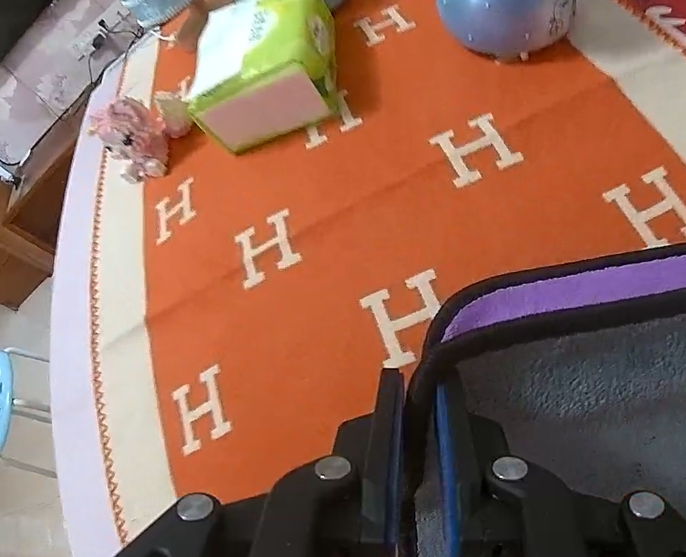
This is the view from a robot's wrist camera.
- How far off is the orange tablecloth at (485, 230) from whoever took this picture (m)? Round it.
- 0.23 m
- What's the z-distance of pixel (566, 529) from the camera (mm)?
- 56 mm
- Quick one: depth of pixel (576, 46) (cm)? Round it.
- 25 cm
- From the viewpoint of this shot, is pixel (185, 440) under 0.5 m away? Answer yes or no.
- yes
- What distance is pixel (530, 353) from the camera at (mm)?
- 128 mm
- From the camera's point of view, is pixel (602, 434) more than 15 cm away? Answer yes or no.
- no
